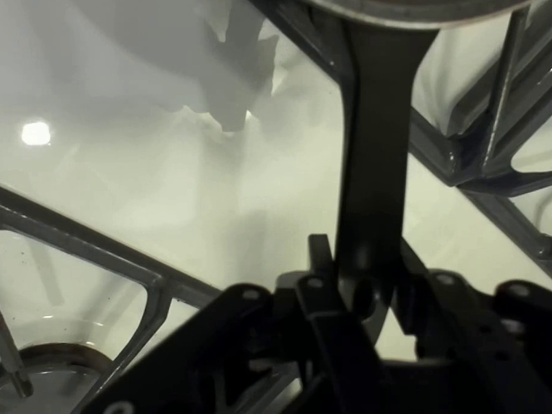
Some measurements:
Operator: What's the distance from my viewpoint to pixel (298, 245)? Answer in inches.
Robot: The camera is 11 in from pixel (298, 245).
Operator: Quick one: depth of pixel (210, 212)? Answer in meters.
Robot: The camera is 0.25 m from pixel (210, 212).
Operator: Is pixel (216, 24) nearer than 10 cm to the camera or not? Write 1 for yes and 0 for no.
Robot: 0
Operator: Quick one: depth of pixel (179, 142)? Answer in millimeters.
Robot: I'd say 227 mm.
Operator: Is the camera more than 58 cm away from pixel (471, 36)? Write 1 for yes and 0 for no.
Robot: 0
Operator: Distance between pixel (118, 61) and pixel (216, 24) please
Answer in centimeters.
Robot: I'd say 5 cm.
